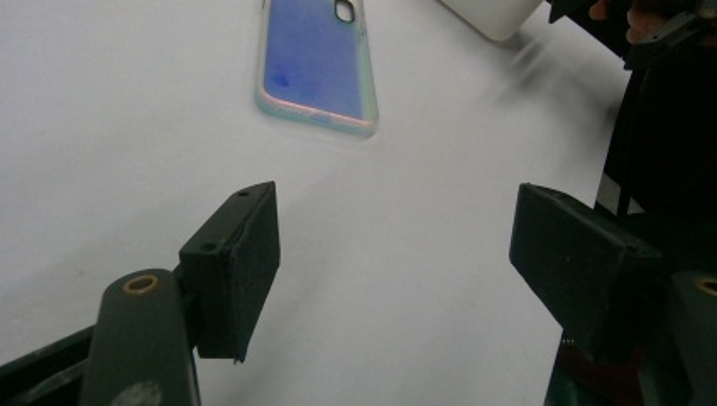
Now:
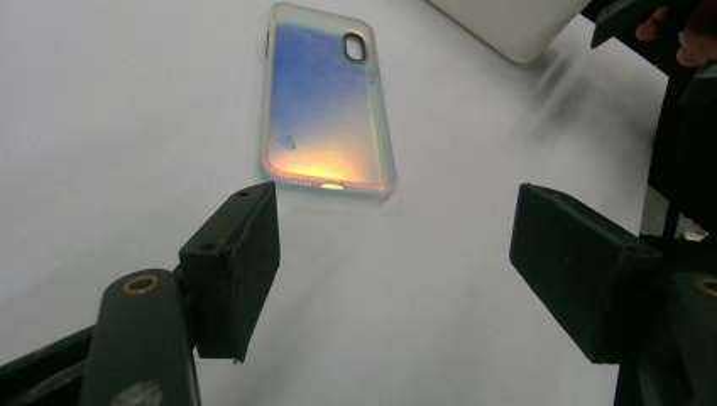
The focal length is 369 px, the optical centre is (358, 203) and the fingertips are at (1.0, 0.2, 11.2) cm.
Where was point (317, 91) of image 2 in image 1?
[309, 43]
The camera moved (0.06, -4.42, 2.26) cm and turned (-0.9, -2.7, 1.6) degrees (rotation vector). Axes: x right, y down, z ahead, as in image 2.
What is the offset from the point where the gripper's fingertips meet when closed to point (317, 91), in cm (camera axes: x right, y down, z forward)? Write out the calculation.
In image 1: (309, 43)
Lens distortion: small
Without the rotation = (309, 43) rotated by (0.9, 2.7, -1.6) degrees = (322, 38)
Shift in y = 38 - 91 = -53 px
Pixels from centre = 38 - 203 = -165 px
Depth = (focal length × move down - pixels from centre × move ahead) / shift = (369 × (-4.42) - (-165) × 2.26) / (-53) = (-1630.98 - (-372.9)) / (-53) = -1258.08 / (-53) = 23.7 cm
Right of the camera = (x - centre x) × depth / focal length = (317 - 358) × 23.7 / 369 = -2.6 cm
Down from the camera = (y - centre y) × depth / focal length = (91 - 203) × 23.7 / 369 = -7.2 cm
From the fingertips = (right, down, depth) - fingertips = (-2.6, -7.2, 23.7) - (1.0, 0.2, 11.2) = (-3.6, -7.4, 12.5) cm
Between the fingers? no
